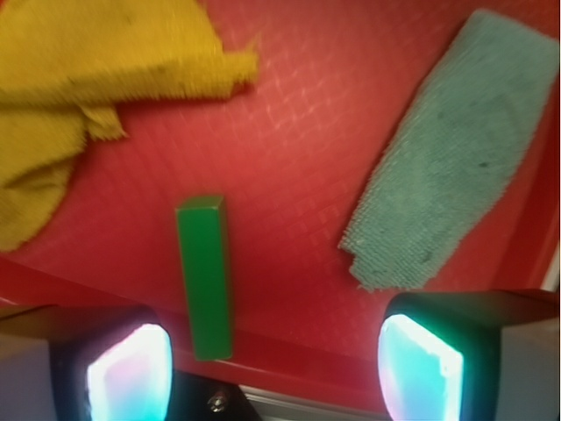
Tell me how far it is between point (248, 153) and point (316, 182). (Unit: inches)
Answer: Looks like 1.3 inches.
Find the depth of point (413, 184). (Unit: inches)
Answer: Looks like 4.7 inches.
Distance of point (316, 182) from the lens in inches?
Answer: Close to 5.0 inches.
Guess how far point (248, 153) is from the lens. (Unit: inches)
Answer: Approximately 4.9 inches.
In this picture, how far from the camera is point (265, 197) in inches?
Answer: Maybe 5.0 inches.
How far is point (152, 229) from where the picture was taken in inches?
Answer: I'd estimate 5.0 inches.
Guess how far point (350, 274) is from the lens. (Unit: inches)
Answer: Close to 5.4 inches.
